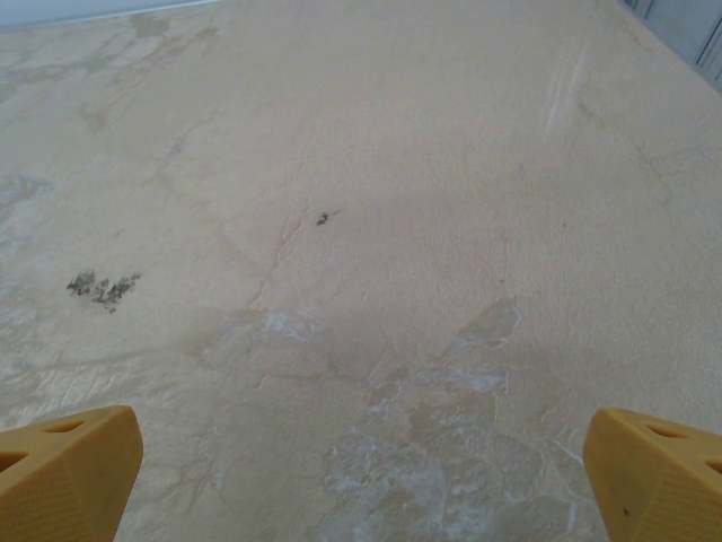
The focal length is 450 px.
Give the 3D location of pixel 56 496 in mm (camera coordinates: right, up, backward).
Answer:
(-49, -37, -71)

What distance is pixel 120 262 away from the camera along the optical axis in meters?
0.197

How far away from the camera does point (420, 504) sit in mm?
133

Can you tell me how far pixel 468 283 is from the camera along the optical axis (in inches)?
7.01

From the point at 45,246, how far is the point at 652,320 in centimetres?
26.0

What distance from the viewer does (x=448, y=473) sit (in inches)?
5.41

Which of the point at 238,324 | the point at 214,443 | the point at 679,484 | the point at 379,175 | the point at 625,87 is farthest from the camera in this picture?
the point at 625,87

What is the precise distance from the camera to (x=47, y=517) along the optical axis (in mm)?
70

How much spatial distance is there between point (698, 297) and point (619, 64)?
162mm

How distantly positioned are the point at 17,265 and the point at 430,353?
0.188 m

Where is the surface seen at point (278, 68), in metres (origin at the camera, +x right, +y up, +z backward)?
(-0.051, 0.128, -0.282)

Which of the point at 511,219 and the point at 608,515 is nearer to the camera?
the point at 608,515

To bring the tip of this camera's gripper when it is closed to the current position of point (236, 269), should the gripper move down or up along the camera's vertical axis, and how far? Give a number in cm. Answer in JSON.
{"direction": "up", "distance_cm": 3.3}

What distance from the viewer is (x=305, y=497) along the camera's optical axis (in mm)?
136

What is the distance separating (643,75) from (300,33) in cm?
21.7

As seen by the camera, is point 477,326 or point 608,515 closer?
point 608,515

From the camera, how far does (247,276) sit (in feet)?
0.616

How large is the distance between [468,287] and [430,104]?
12.3 centimetres

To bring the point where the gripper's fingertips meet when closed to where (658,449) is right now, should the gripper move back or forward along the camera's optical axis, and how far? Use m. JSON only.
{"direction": "back", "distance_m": 0.021}

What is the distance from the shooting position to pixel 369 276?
184 mm

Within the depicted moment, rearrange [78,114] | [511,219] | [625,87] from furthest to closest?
[78,114] > [625,87] > [511,219]

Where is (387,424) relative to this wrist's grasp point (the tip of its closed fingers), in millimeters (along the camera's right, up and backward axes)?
(9, -18, -54)

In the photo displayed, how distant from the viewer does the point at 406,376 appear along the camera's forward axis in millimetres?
157

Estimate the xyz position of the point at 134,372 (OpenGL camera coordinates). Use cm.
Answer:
(-8.4, -3.9, -16.5)

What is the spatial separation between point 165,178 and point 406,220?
12.7cm

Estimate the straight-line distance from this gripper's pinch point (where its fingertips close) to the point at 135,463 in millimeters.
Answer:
49

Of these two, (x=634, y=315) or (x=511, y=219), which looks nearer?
(x=634, y=315)
